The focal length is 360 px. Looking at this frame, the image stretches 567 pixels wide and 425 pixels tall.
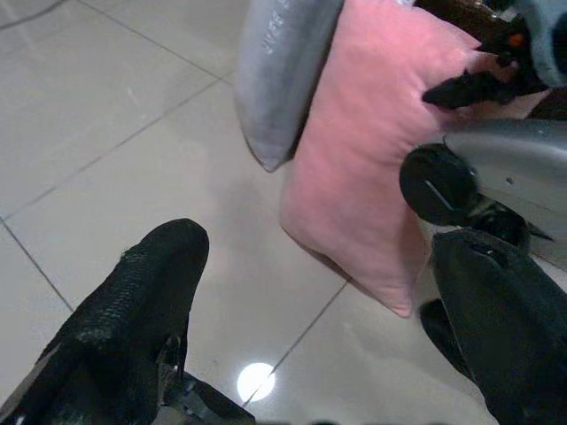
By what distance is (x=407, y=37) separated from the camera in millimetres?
395

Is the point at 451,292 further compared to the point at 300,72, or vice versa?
the point at 300,72

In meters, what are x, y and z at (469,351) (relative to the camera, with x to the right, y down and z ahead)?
(0.043, 0.033, 0.085)

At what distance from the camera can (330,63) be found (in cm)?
48.9

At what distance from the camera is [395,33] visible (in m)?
0.404

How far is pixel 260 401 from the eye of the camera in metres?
0.559

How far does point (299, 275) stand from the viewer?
0.661m

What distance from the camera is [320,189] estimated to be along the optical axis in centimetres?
55.7

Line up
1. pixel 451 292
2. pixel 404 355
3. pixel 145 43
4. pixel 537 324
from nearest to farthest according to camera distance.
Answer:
pixel 537 324
pixel 451 292
pixel 404 355
pixel 145 43

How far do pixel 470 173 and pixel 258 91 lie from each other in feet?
1.373

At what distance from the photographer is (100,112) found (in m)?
0.865

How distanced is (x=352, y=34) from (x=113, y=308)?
460 mm

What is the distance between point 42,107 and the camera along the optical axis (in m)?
0.880

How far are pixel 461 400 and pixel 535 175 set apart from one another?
1.371 ft

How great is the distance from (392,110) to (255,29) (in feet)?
1.014

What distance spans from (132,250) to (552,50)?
0.335 metres

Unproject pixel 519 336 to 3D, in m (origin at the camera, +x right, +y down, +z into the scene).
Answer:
(0.045, 0.024, 0.070)

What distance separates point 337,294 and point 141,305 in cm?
60.4

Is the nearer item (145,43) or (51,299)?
(51,299)

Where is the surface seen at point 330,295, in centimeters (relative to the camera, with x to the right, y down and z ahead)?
(7.6, 14.6, 64.3)

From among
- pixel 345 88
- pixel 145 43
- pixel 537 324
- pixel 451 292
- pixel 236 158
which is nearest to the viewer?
pixel 537 324

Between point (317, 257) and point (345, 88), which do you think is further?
point (317, 257)

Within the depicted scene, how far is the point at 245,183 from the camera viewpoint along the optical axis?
75.0 centimetres
